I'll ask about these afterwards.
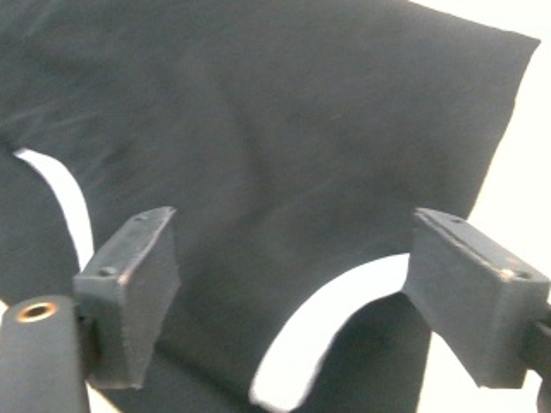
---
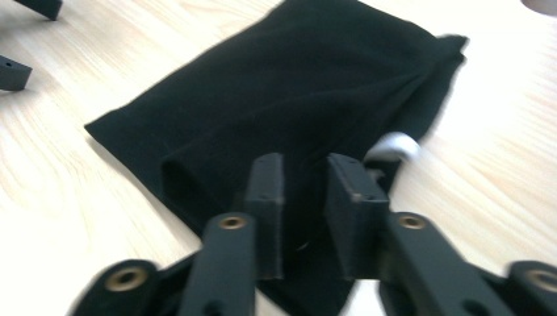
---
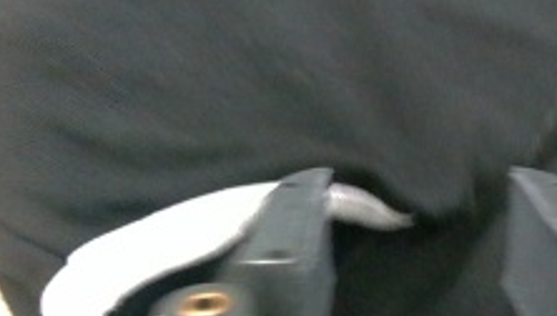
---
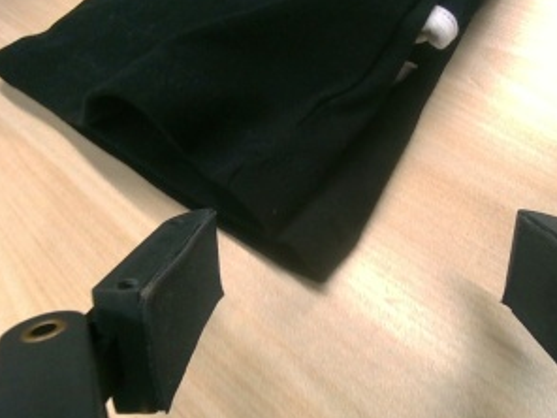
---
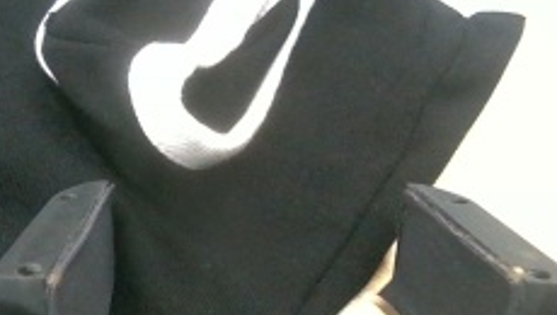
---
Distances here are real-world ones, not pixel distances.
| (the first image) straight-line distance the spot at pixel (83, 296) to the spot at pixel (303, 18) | 8.0 inches |
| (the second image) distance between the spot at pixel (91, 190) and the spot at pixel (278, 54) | 6.2 inches |
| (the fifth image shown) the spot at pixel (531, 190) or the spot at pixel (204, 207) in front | the spot at pixel (204, 207) |
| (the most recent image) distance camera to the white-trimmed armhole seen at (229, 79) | 5.2 inches |
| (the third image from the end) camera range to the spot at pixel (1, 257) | 5.9 inches |
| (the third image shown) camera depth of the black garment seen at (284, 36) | 7.6 inches |
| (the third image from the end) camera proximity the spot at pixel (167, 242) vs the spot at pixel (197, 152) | the spot at pixel (167, 242) |
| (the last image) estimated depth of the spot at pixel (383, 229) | 4.3 inches |
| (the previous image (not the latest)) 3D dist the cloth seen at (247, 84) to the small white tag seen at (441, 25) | 3.1 inches |
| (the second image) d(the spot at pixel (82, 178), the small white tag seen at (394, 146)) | 7.4 inches |
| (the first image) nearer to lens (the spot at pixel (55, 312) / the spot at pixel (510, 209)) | the spot at pixel (55, 312) |
